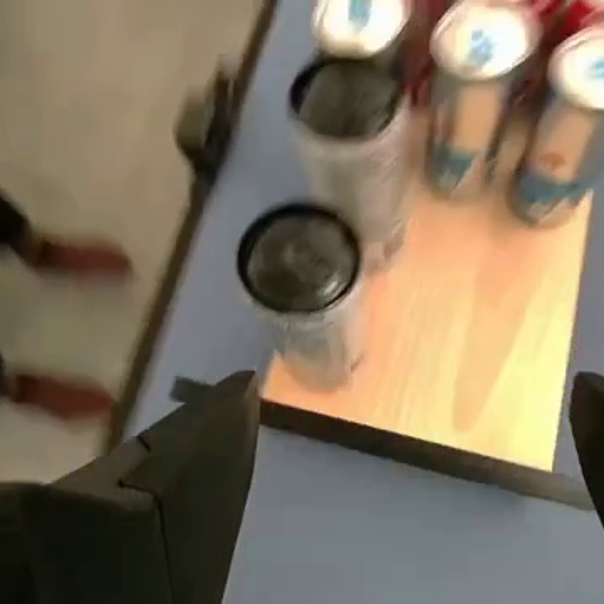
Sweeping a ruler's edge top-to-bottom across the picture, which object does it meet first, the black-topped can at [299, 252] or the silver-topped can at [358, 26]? the silver-topped can
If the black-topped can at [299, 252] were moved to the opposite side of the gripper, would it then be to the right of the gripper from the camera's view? yes
